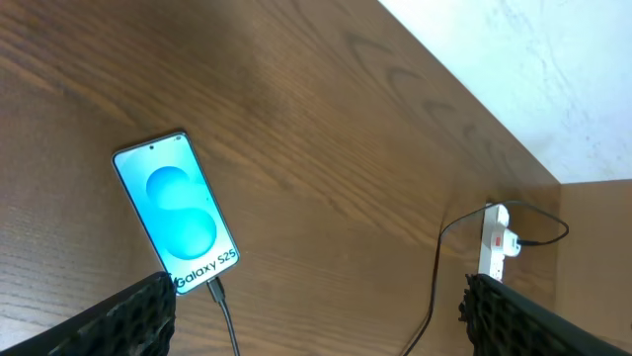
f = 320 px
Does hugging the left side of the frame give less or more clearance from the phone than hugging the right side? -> Less.
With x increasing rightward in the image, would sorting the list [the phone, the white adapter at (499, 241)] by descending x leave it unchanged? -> No.
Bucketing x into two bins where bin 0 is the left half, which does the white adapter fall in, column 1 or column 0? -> Column 1.
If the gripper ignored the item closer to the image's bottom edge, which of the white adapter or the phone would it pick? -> The phone.
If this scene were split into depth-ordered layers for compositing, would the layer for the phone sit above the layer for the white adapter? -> Yes.
